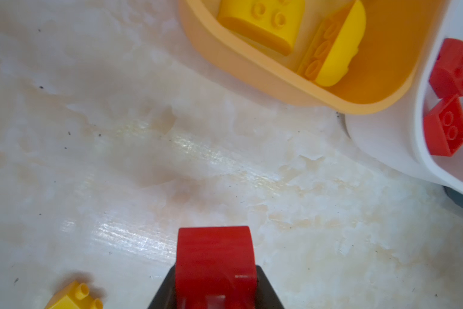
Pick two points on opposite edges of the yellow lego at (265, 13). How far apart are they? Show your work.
Physical size ≈ 5.9 cm
Edges: (222, 0), (300, 24)
Size in the image = √((300 - 222)² + (24 - 0)²) = 82 px
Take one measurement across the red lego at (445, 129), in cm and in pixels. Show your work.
Physical size ≈ 5.2 cm
Edges: (437, 104), (453, 154)
Size in the image = √((453 - 437)² + (154 - 104)²) = 52 px
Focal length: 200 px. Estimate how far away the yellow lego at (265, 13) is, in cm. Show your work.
Distance = focal length · physical size / size in the image = 200 · 5.9 / 82 = 14.4 cm
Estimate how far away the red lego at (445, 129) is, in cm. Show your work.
Distance = focal length · physical size / size in the image = 200 · 5.2 / 52 = 20.0 cm
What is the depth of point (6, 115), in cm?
13.1
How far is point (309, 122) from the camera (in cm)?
18.6
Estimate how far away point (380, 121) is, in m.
0.148
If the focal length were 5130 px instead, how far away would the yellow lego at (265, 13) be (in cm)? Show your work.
Distance = focal length · physical size / size in the image = 5130 · 5.9 / 82 = 369.1 cm
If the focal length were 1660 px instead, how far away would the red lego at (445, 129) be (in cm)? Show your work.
Distance = focal length · physical size / size in the image = 1660 · 5.2 / 52 = 166.0 cm
